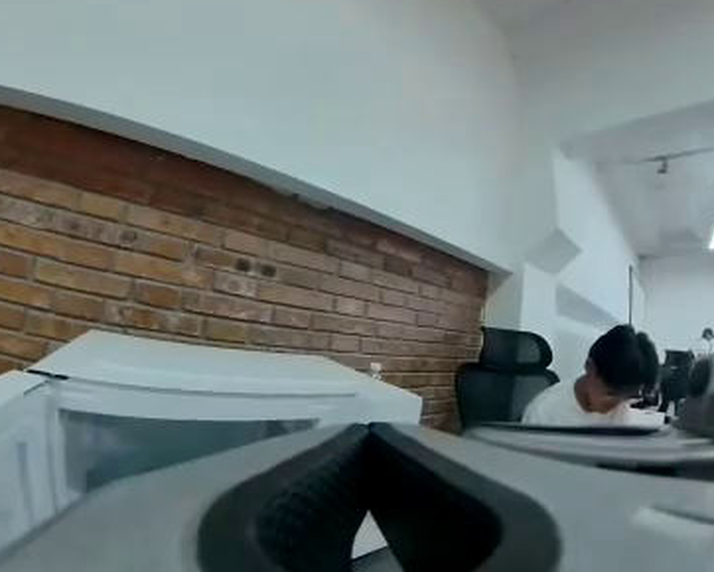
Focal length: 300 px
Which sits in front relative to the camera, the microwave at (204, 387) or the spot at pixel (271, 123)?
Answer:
microwave at (204, 387)
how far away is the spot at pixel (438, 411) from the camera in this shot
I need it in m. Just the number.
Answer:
1.168
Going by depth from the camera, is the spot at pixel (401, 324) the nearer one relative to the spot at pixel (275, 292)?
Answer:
no
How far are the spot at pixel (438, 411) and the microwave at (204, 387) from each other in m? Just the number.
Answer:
1.108
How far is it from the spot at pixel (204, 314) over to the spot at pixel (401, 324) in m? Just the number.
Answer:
0.652
